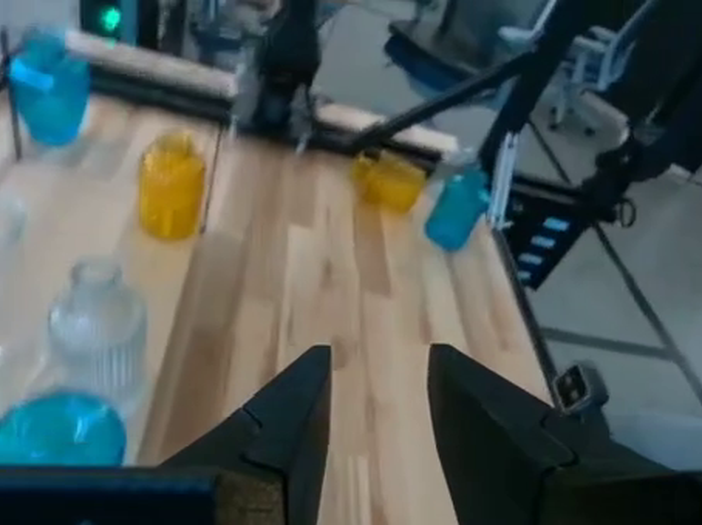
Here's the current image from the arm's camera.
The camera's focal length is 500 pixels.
From the image, estimate how long the blue vase at (47,74) really is.
A: 223 mm B: 719 mm C: 400 mm D: 124 mm
D: 124 mm
Okay, and how long is the yellow vase at (173,169)?
A: 47 mm B: 101 mm C: 220 mm D: 22 mm
B: 101 mm
how wide would u say the yellow vase at (173,169) is
A: 83 mm B: 58 mm C: 118 mm
B: 58 mm
